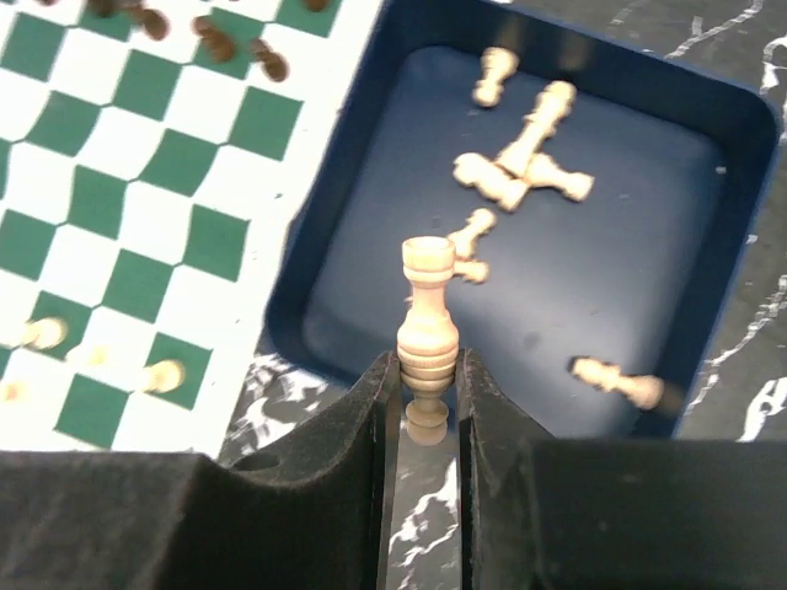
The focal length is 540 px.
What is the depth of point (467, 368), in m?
0.126
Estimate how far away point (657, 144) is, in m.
0.280
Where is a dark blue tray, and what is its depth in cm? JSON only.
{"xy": [605, 289], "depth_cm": 27.8}
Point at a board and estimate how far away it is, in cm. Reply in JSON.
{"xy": [127, 160], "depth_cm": 29.8}
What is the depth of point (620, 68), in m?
0.246
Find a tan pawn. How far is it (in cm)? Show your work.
Pixel: (503, 189)
Endpoints: (455, 159), (521, 200)
Size in the image = √((521 − 455)² + (200 − 159)²) = 78 px
Actual size ≈ 4.0 cm
Depth = focal length × actual size ÷ size in the image = 540 × 4.0 ÷ 78 = 27.7 cm
